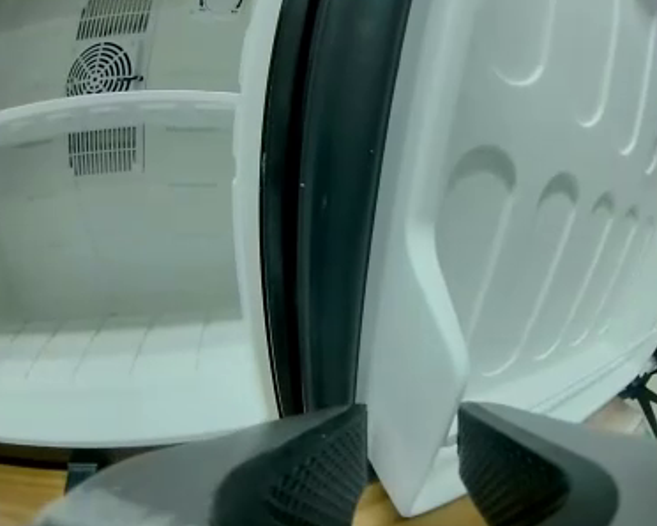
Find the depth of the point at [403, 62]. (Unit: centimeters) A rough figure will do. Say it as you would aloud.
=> eight centimetres
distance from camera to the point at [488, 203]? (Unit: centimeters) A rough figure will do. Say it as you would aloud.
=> twelve centimetres
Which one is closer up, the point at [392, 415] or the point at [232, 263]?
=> the point at [392, 415]
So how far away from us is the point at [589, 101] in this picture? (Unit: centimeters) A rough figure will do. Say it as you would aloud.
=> ten centimetres
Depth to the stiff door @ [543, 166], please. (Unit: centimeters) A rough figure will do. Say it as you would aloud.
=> twelve centimetres
